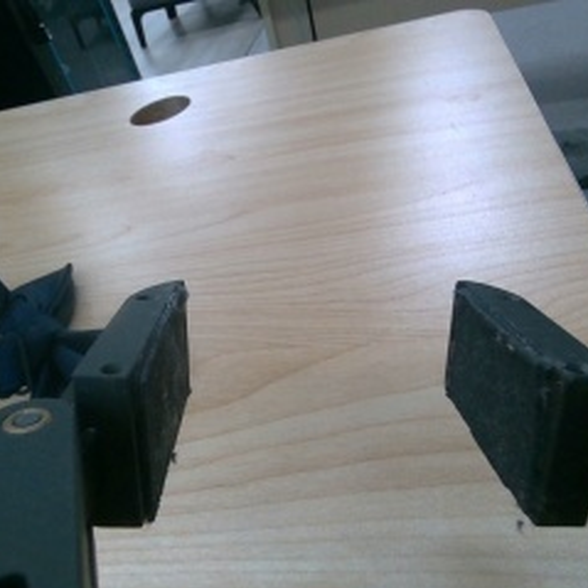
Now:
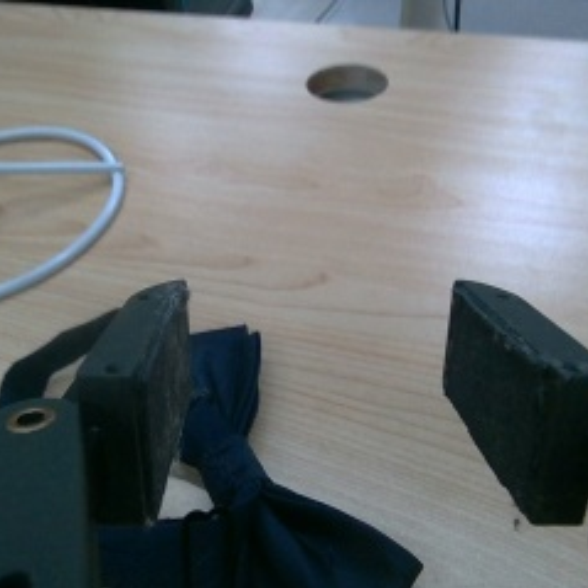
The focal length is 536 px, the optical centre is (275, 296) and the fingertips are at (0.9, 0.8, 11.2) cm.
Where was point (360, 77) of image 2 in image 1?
[174, 104]
